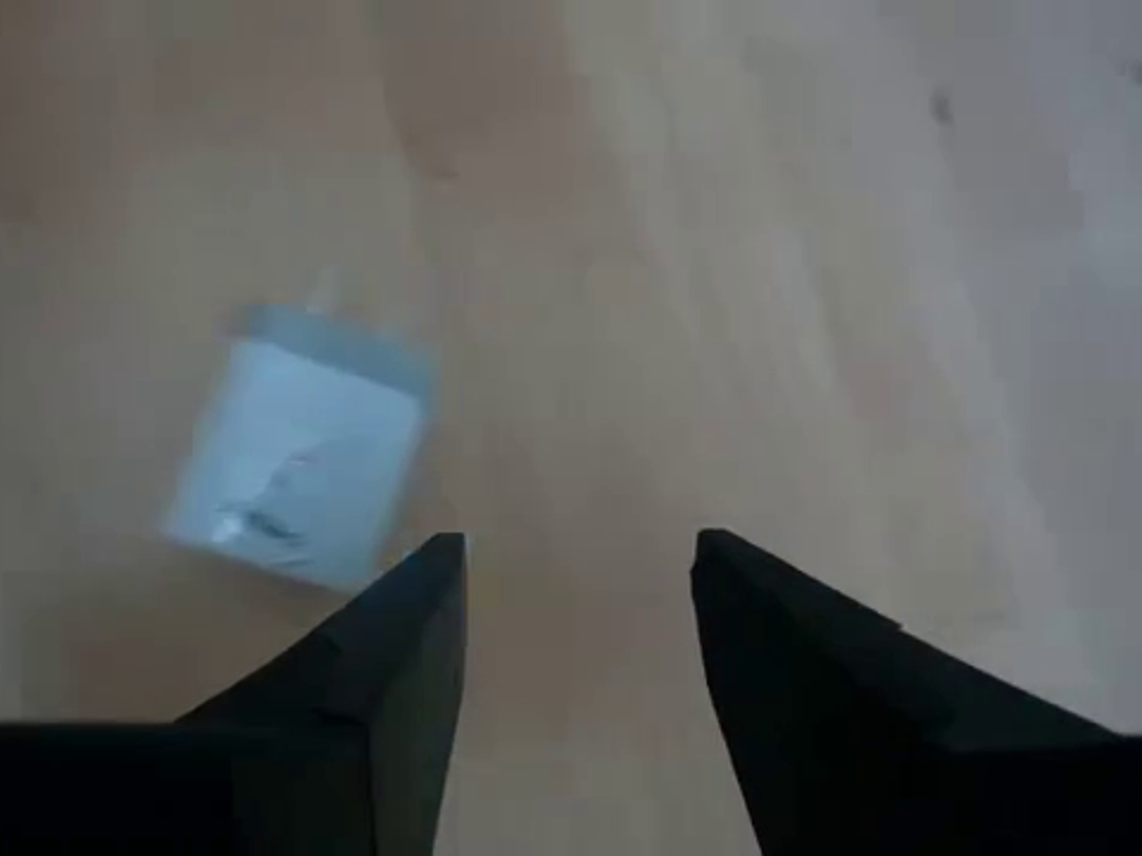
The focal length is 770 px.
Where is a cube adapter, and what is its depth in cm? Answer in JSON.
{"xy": [300, 452], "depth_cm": 14.5}
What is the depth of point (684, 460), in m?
0.16
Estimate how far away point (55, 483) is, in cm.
13.4
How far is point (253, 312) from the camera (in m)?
0.15
